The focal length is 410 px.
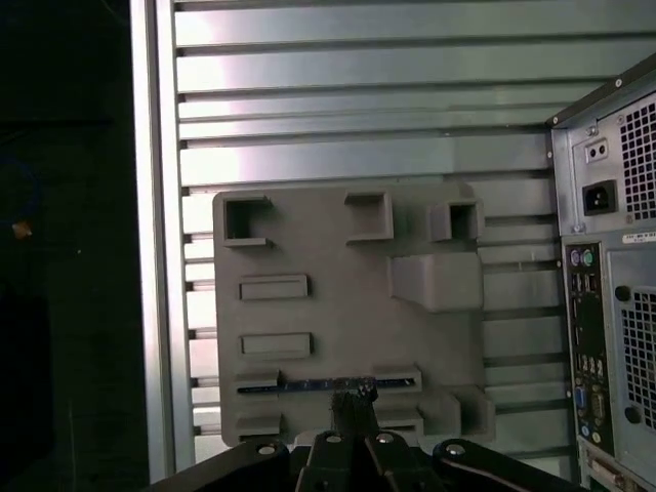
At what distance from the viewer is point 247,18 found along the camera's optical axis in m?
0.346

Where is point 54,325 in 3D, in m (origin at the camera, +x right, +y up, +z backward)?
(-0.764, -0.208, -1.130)

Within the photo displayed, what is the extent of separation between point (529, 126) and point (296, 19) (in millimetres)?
221

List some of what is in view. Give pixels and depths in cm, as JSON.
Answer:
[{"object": "grey holder block", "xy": [338, 255], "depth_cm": 33.3}, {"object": "edge rail", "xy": [159, 255], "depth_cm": 33.9}]

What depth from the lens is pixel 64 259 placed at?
3.737ft

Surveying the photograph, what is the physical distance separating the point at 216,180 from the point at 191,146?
0.038m

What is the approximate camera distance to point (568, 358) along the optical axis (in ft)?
1.122

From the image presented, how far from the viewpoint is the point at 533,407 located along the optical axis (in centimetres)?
34.2

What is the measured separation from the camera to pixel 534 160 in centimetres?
34.8

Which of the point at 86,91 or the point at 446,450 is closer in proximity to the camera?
the point at 446,450

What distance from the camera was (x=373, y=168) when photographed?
344 mm

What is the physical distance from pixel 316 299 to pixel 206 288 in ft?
0.302

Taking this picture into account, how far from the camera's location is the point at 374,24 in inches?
13.71

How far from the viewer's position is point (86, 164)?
1.151 meters

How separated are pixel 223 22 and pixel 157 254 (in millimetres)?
207

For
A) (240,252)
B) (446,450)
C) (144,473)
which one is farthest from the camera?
(144,473)

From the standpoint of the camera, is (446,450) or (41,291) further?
(41,291)

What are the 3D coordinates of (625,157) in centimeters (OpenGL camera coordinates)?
(21.1, 6.7, -28.3)
